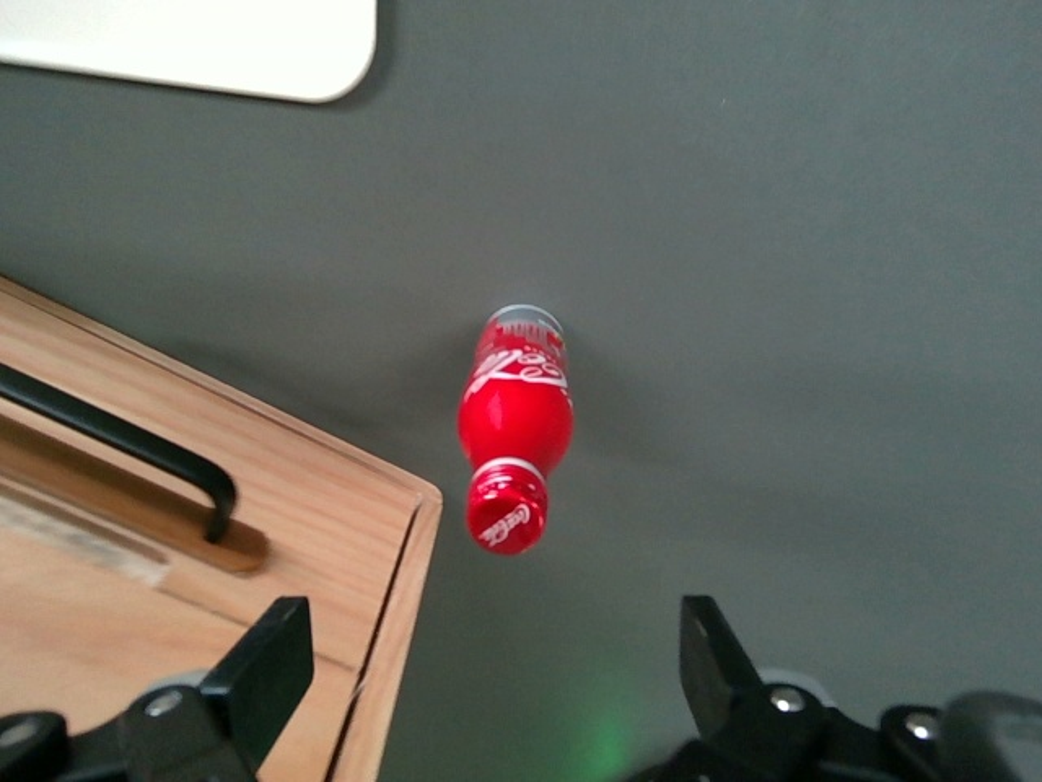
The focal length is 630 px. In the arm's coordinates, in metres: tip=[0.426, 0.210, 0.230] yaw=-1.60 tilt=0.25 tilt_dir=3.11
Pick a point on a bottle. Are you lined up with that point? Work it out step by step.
Bottle: pixel (515, 408)
Where the gripper would land: (500, 472)
Gap right in the image ≈ 0.004 m
Gap up in the image ≈ 0.004 m
Image right, in the arm's axes = (cos(yaw), sin(yaw)) = (cos(-1.60), sin(-1.60)) = (-0.029, -1.000)
Image up, in the arm's axes = (-sin(yaw), cos(yaw)) = (1.000, -0.029)
Move = gap right × image right + gap up × image up = 0.004 × (-0.029, -1.000) + 0.004 × (1.000, -0.029) = (0.004, -0.004) m
Target = tip + move = (0.426, 0.210) + (0.004, -0.004) = (0.430, 0.206) m
Length of the move = √(0.004² + (-0.004)²) = 0.006 m
Lined up (within 0.02 m)? 0.006 < 0.02, so yes
